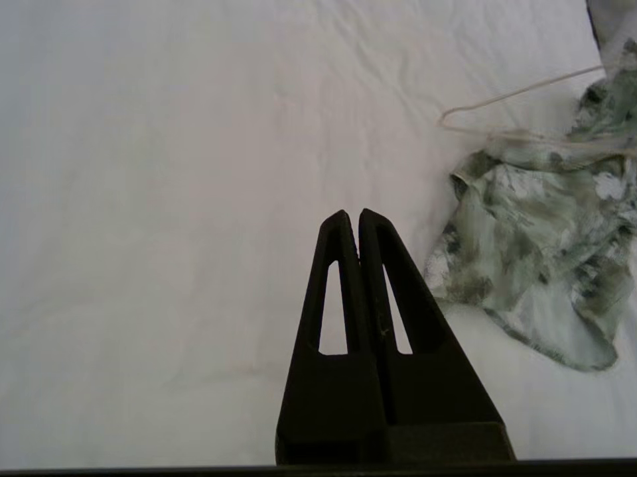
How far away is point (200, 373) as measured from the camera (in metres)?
0.378

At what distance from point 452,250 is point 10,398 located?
0.447 meters

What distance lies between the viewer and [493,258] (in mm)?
500

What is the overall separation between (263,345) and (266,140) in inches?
9.33

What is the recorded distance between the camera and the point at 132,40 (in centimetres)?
48.7

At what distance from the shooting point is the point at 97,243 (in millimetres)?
390

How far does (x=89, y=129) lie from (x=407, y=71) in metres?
0.439

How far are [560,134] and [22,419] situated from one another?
81.3cm

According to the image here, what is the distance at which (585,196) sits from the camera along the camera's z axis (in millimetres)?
588

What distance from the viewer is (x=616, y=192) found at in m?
0.631

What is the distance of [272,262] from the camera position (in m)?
0.448

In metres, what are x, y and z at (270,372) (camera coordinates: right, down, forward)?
(-0.045, 0.126, 0.401)

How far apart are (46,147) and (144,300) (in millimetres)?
178

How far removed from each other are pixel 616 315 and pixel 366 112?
436mm

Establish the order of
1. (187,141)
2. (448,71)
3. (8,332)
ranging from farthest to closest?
(448,71) → (187,141) → (8,332)

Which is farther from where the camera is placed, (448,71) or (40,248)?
(448,71)

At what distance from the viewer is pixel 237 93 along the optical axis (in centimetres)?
51.4

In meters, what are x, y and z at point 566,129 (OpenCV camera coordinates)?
(0.427, -0.188, 0.740)

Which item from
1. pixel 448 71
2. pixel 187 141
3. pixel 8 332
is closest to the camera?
pixel 8 332

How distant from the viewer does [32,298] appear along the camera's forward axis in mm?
353

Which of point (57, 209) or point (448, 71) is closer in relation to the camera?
point (57, 209)

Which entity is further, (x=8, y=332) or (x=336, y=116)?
(x=336, y=116)

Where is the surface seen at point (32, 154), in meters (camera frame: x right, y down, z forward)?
(-0.269, -0.079, 0.401)
